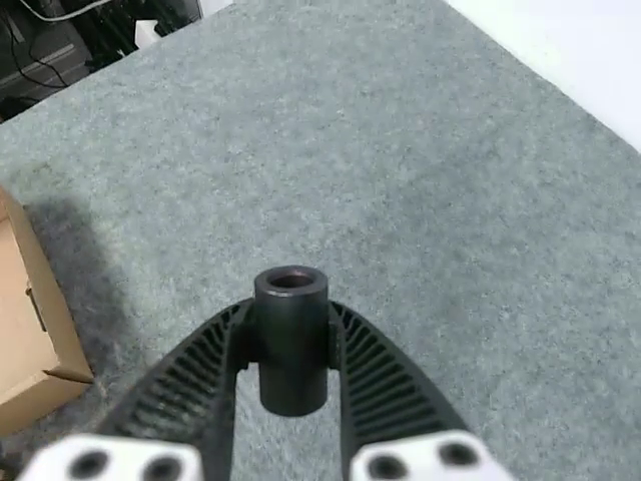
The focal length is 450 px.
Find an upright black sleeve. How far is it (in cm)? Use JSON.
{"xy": [290, 301], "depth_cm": 11.8}
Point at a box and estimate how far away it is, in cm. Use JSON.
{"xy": [25, 332], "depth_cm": 35.2}
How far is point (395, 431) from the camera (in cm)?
8.3
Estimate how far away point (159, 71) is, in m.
0.452
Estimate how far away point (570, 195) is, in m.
0.391
